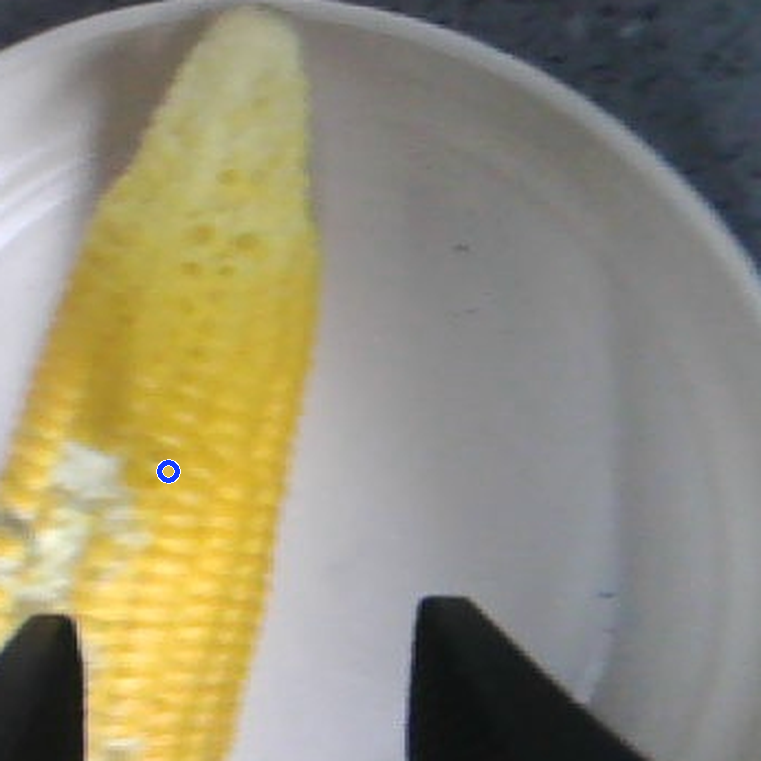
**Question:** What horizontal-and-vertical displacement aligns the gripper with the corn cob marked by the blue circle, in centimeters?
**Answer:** 1.1 cm to the left and 0.1 cm up, roughly.

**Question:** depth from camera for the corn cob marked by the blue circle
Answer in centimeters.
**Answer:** Its depth is about 16.3 cm.

